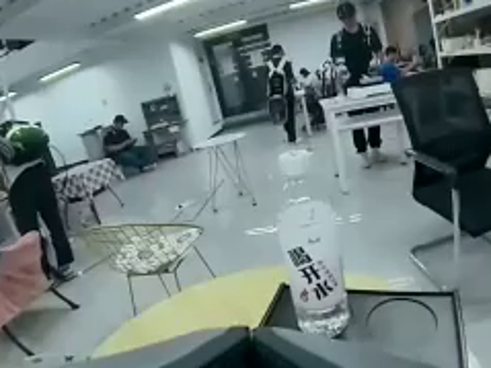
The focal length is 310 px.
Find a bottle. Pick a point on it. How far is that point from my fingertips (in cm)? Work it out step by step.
Where the fingertips would meet: pixel (229, 322), depth ≈ 10.7 cm
Bottle: pixel (307, 225), depth ≈ 29.5 cm
Forward = object depth − fingertip depth = 29.5 − 10.7 = 18.8 cm
Right of the fingertips ≈ 6.4 cm
Down from the fingertips ≈ -0.7 cm
Straight-line distance = √(forward² + right² + down²) = √(18.8² + 6.4² + (-0.7)²) = 19.9 cm
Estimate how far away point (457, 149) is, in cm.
135.4
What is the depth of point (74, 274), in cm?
230.8
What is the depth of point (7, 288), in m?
1.357
